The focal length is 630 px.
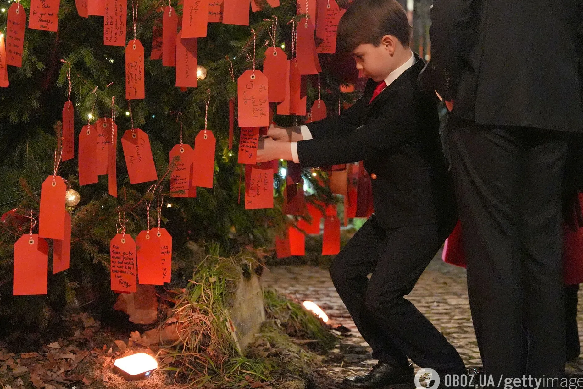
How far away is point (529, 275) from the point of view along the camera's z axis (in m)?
2.07

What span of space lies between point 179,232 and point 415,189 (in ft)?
4.02

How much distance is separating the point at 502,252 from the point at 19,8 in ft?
5.98

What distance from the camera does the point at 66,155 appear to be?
238cm

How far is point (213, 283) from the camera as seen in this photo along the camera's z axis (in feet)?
9.29

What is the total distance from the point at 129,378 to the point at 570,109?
1868 mm

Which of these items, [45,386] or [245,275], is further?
[245,275]

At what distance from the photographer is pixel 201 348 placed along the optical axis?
8.82 ft

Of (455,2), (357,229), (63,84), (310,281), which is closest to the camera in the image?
(455,2)

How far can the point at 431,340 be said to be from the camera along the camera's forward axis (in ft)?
7.89

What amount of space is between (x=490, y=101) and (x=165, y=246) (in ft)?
4.32

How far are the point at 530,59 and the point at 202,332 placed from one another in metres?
1.69

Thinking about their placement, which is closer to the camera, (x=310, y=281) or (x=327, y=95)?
(x=327, y=95)

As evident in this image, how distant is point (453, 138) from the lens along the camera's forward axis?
81.8 inches

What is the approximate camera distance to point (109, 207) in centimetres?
246

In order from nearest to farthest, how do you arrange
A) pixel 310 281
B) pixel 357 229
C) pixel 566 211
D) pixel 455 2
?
pixel 455 2
pixel 566 211
pixel 310 281
pixel 357 229

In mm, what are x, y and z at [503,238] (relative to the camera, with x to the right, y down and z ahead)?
(686, 143, 2017)

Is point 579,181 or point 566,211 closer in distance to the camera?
point 579,181

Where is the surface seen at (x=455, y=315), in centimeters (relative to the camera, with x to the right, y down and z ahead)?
(98, 72, 371)

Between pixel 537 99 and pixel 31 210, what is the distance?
1756 mm

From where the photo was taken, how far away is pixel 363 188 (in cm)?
300

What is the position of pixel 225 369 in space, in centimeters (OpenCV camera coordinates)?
(-28, 74, 264)

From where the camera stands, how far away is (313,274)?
4909 mm
